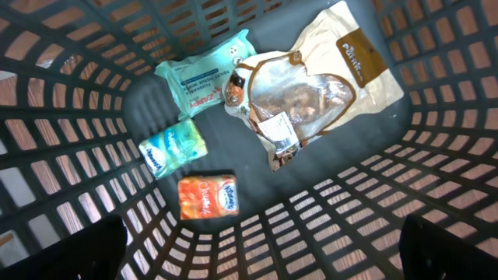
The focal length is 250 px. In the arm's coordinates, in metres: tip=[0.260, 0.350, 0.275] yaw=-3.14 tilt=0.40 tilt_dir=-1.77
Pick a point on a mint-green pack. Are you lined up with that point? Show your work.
Mint-green pack: pixel (198, 75)
Spot straight below the gripper: (233, 153)
Offset right in the picture ~ -0.045 m
Offset up in the picture ~ 0.100 m
Picture right, in the arm's axes = (cos(yaw), sin(yaw)) = (cos(-3.14), sin(-3.14)) = (-1.000, -0.002)
Picture up, in the arm's axes = (-sin(yaw), cos(yaw)) = (0.002, -1.000)
Move = offset right * picture right + offset up * picture up = -0.045 * (-1.000, -0.002) + 0.100 * (0.002, -1.000) = (0.045, -0.100) m
Target = tip + move = (0.260, 0.350) + (0.045, -0.100) = (0.305, 0.250) m
Distance to move = sqrt(0.045**2 + (-0.100)**2) = 0.110 m
Lined up (within 0.02 m)? 0.110 >= 0.02, so no
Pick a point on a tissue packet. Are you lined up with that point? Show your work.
Tissue packet: pixel (175, 147)
Spot straight below the gripper: (233, 153)
Offset right in the picture ~ -0.072 m
Offset up in the picture ~ 0.011 m
Picture right, in the arm's axes = (cos(yaw), sin(yaw)) = (cos(-3.14), sin(-3.14)) = (-1.000, -0.002)
Picture up, in the arm's axes = (-sin(yaw), cos(yaw)) = (0.002, -1.000)
Move = offset right * picture right + offset up * picture up = -0.072 * (-1.000, -0.002) + 0.011 * (0.002, -1.000) = (0.072, -0.011) m
Target = tip + move = (0.260, 0.350) + (0.072, -0.011) = (0.332, 0.339) m
Distance to move = sqrt(0.072**2 + (-0.011)**2) = 0.073 m
Lined up (within 0.02 m)? 0.073 >= 0.02, so no
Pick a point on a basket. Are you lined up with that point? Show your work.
Basket: pixel (405, 162)
Spot straight below the gripper: (233, 153)
Offset right in the picture ~ 0.201 m
Offset up in the picture ~ -0.002 m
Picture right, in the arm's axes = (cos(yaw), sin(yaw)) = (cos(-3.14), sin(-3.14)) = (-1.000, -0.002)
Picture up, in the arm's axes = (-sin(yaw), cos(yaw)) = (0.002, -1.000)
Move = offset right * picture right + offset up * picture up = 0.201 * (-1.000, -0.002) + (-0.002) * (0.002, -1.000) = (-0.201, 0.002) m
Target = tip + move = (0.260, 0.350) + (-0.201, 0.002) = (0.059, 0.352) m
Distance to move = sqrt((-0.201)**2 + 0.002**2) = 0.201 m
Lined up (within 0.02 m)? 0.201 >= 0.02, so no
